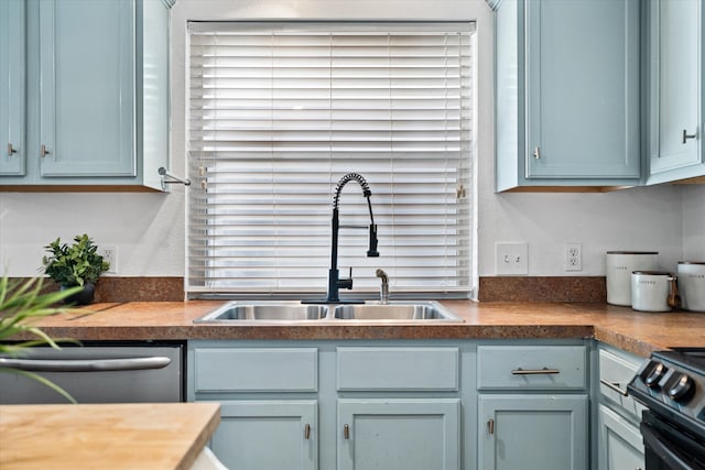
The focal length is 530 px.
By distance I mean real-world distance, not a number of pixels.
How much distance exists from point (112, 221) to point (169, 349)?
2.98 feet

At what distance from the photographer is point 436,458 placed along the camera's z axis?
1791 millimetres

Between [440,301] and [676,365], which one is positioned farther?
[440,301]

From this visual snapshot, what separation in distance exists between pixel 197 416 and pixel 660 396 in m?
1.02

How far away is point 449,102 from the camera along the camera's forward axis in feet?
8.13

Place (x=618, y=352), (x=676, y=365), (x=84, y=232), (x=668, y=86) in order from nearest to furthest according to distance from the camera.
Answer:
(x=676, y=365) < (x=618, y=352) < (x=668, y=86) < (x=84, y=232)

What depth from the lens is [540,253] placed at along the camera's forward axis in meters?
2.43

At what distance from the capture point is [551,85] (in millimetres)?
2104

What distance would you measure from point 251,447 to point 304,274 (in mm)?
879

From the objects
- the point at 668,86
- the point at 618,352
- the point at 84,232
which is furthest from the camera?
the point at 84,232

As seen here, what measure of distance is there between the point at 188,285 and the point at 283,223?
0.52 meters

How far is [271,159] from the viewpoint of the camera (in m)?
2.46

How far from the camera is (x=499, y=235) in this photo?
2.44 m

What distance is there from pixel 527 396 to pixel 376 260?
932mm

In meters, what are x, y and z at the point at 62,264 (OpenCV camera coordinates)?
(-1.19, 0.12, 2.18)

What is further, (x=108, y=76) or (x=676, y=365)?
(x=108, y=76)

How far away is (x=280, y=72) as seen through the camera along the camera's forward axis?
2451mm

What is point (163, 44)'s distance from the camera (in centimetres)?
233

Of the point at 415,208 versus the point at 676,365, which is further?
the point at 415,208

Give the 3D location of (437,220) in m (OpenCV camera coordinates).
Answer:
(0.40, -0.07, 2.47)

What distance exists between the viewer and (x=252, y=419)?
5.81ft

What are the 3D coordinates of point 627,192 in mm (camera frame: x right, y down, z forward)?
(1253, -196, 2424)

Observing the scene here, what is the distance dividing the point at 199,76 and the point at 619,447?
2.20m
